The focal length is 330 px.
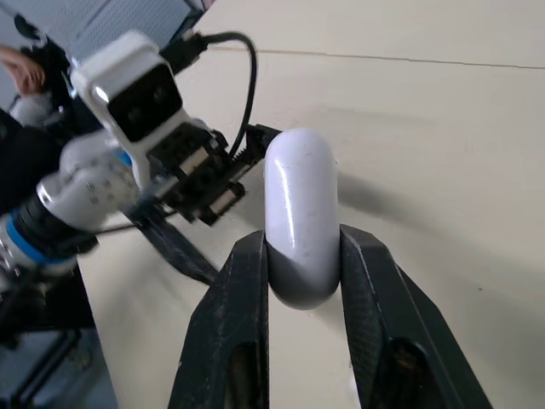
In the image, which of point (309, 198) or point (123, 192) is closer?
point (309, 198)

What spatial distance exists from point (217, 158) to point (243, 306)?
6.66 inches

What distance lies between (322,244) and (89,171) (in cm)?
21.7

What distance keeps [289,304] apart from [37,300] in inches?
11.37

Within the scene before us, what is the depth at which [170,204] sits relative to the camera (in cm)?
22.6

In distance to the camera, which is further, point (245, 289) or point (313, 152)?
point (313, 152)

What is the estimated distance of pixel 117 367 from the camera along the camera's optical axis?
316mm

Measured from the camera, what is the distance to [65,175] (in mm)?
248

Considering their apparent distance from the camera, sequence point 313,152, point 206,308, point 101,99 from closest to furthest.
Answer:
point 206,308 → point 313,152 → point 101,99

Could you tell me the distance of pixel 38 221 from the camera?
0.820 ft

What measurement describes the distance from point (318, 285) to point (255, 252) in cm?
1.9

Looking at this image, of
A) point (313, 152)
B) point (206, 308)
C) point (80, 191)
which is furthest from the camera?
point (80, 191)

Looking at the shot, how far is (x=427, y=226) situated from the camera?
22.0 cm

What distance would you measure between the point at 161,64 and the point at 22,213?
175 mm

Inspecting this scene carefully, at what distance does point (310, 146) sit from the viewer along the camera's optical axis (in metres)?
0.10

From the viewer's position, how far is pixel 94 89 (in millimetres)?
166

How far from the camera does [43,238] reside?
0.26 meters

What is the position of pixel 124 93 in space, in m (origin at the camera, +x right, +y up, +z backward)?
(-0.077, 0.057, -0.170)

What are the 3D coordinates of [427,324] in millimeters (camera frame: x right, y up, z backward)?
(29, -23, -63)

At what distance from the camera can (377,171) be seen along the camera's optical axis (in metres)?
0.27

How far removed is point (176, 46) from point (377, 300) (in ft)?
0.65

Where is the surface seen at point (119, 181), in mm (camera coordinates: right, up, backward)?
(-116, 18, -248)

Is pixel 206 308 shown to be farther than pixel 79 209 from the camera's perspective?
No
